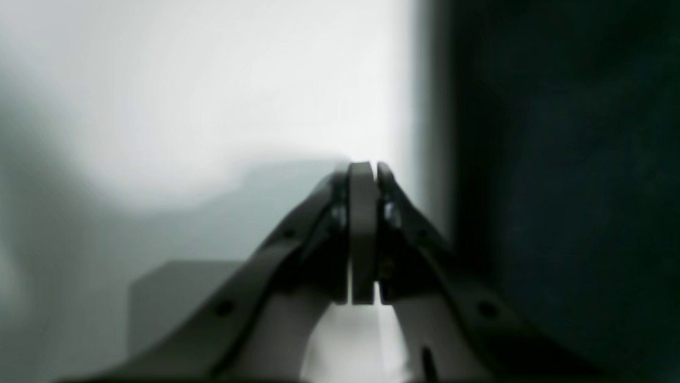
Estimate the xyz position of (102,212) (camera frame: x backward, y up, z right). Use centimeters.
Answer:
(-11.9, -0.7, -8.2)

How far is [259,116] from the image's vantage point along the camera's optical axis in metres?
0.117

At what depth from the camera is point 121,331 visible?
0.396ft

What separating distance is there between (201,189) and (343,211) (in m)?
0.054

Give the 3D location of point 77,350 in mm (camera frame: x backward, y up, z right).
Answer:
(-121, -56, -92)

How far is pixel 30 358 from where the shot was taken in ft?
0.398

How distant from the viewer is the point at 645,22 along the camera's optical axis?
0.408 ft

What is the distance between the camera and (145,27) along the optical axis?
0.384 feet

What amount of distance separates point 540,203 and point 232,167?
4.72 inches

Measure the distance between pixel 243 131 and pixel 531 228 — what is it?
117mm

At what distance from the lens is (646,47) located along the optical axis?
12.6 cm

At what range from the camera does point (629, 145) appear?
129 millimetres

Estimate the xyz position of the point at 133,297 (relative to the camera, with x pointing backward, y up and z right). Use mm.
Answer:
(-120, -37, -72)

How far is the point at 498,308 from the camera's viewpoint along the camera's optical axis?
2.39 inches

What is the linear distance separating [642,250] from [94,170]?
215mm

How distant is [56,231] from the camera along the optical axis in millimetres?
120

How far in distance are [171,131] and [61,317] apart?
0.249 feet

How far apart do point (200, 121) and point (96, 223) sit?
0.051 m
